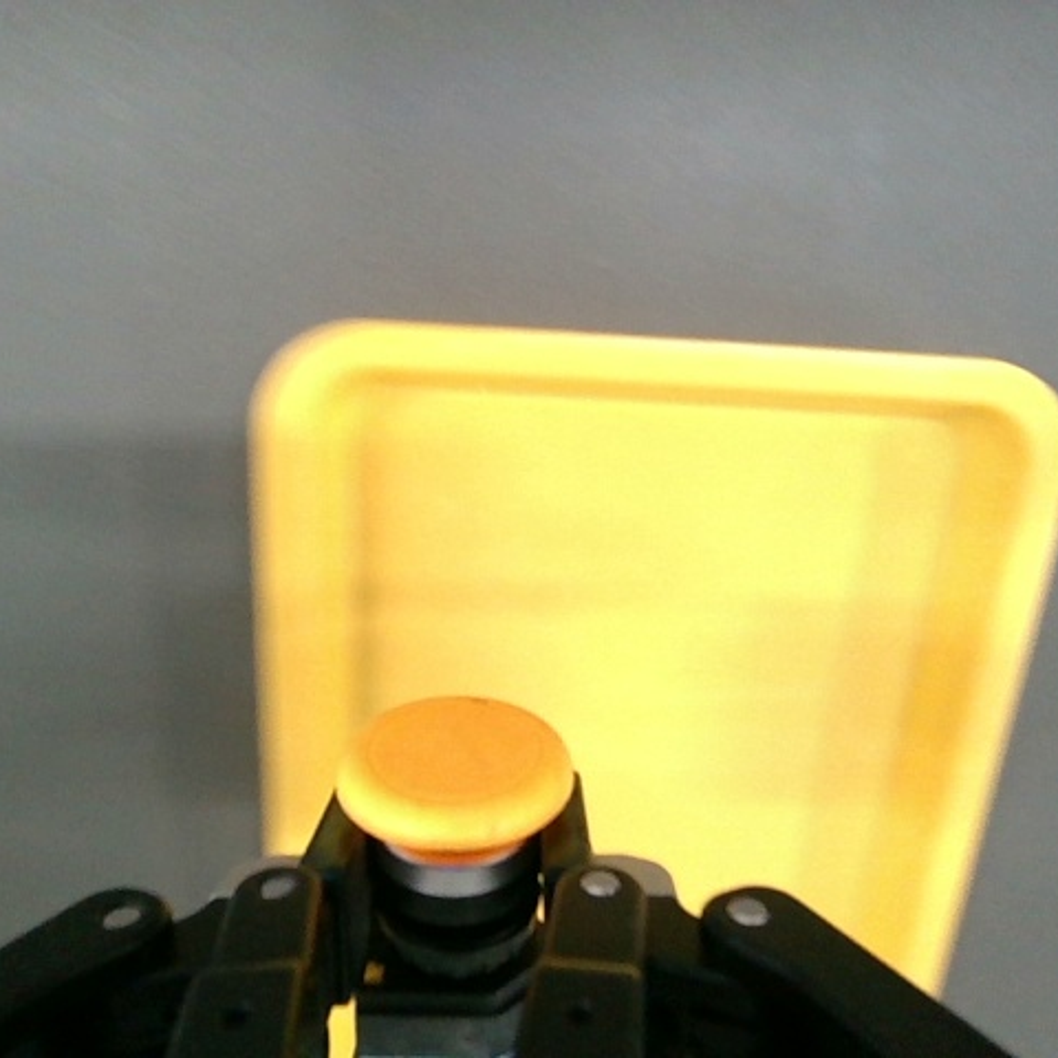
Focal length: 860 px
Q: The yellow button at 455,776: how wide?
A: Approx. 3.8 centimeters
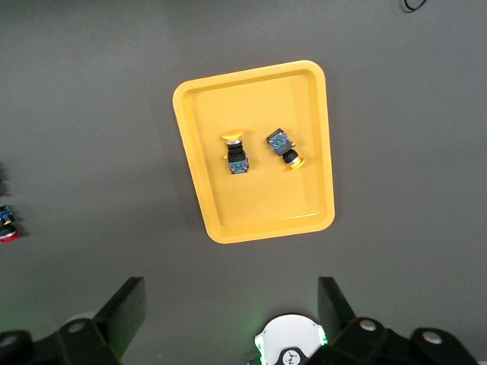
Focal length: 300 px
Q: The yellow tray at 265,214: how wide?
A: Approx. 26.8 centimeters
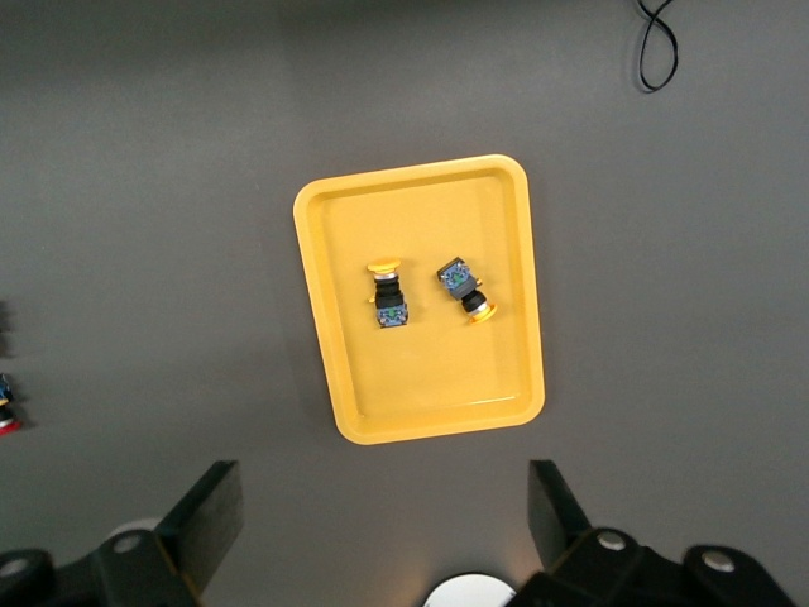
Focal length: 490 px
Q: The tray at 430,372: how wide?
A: Approx. 26.7 centimeters
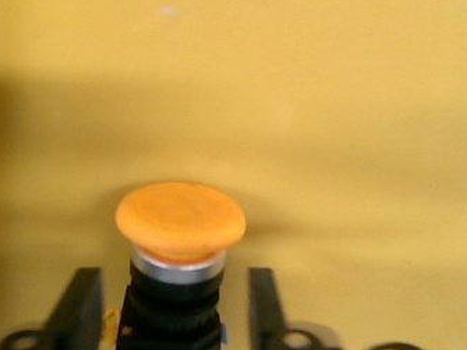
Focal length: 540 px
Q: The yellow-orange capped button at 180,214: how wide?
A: Approx. 3.9 centimeters
